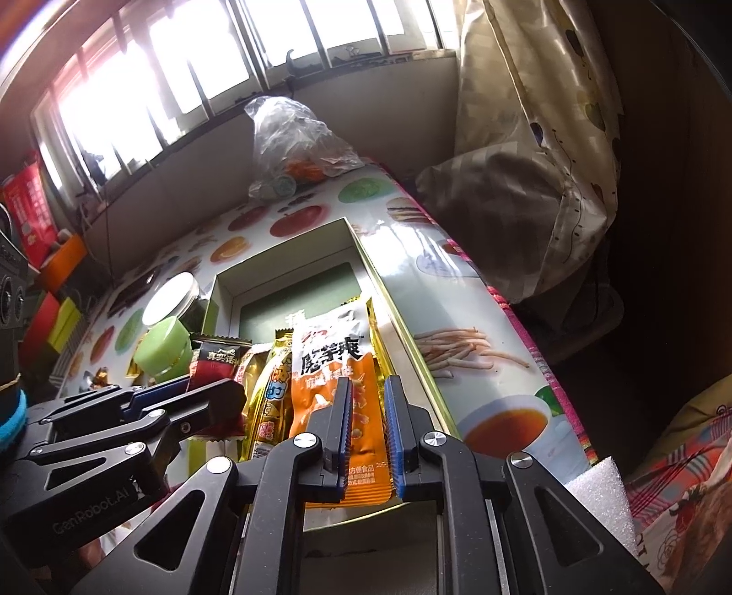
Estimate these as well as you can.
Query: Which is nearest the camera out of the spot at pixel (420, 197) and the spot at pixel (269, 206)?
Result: spot at pixel (269, 206)
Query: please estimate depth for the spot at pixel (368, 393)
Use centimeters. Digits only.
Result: 13.8
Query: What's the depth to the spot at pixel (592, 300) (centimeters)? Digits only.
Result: 45.3
